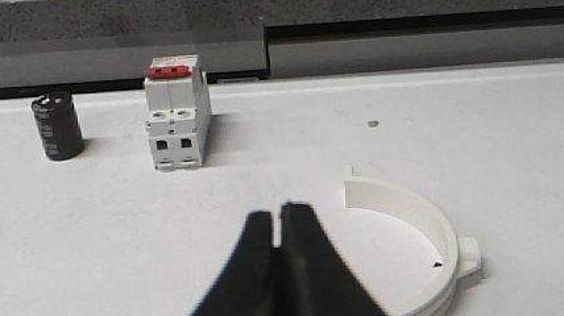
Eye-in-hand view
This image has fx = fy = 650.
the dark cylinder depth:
49 cm
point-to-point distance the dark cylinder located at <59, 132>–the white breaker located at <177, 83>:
10 cm
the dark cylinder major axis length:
5 cm
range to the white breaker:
46 cm
